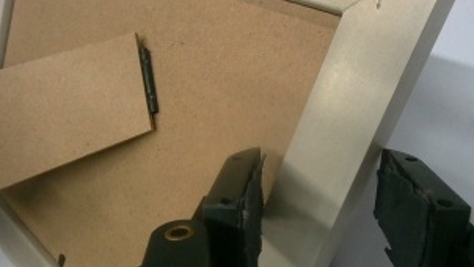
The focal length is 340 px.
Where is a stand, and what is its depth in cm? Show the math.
Location: (49, 123)
Opposite edges: (35, 60), (64, 164)
Apparent span = √((64 - 35)² + (164 - 60)²) = 108 px
True span ≈ 4.5 cm
Depth = focal length × true span / apparent span = 340 × 4.5 / 108 = 14.2 cm
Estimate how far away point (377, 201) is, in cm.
9.6
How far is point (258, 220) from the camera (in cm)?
8.6
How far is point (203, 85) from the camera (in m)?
0.120
